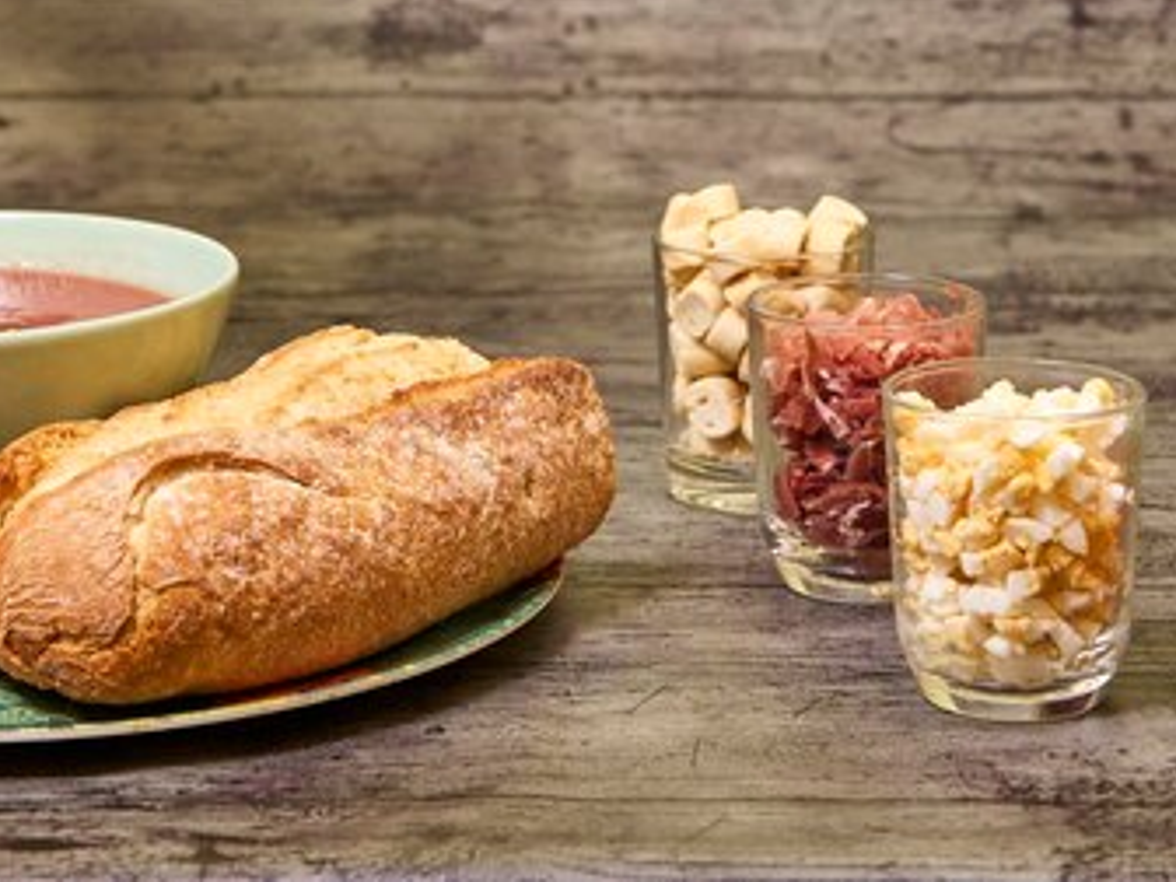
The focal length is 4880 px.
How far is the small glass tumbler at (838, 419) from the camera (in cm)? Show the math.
Edges: (865, 274), (865, 605)
Physical size ~ 7.4 cm
Size in pixels = 605 - 274 = 331 px
Distance = focal length * physical size / size in pixels = 4880 * 7.4 / 331 = 109.1 cm
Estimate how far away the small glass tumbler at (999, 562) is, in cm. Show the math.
Edges: (1013, 358), (1013, 722)
Physical size ~ 7.5 cm
Size in pixels = 722 - 358 = 364 px
Distance = focal length * physical size / size in pixels = 4880 * 7.5 / 364 = 100.5 cm
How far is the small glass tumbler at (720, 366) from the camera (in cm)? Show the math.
Edges: (751, 258), (751, 515)
Physical size ~ 6.2 cm
Size in pixels = 515 - 258 = 257 px
Distance = focal length * physical size / size in pixels = 4880 * 6.2 / 257 = 117.7 cm
